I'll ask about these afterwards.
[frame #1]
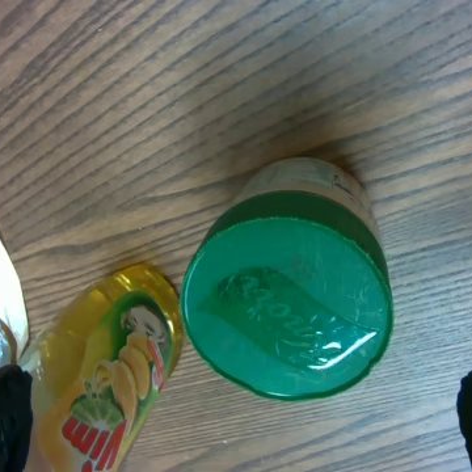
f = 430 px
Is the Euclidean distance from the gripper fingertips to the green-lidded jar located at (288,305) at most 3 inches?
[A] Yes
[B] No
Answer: A
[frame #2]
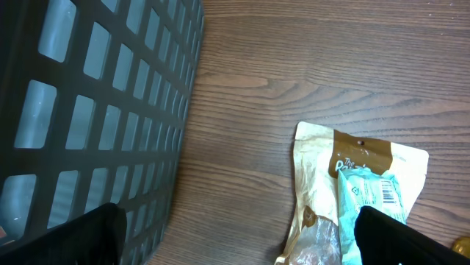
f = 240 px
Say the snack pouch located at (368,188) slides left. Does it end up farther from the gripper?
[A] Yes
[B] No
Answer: B
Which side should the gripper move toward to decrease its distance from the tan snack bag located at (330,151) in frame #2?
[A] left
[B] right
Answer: B
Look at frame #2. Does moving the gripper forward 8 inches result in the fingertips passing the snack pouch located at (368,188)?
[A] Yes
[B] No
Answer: A
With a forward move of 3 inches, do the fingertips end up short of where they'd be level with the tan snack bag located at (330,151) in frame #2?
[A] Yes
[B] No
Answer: A
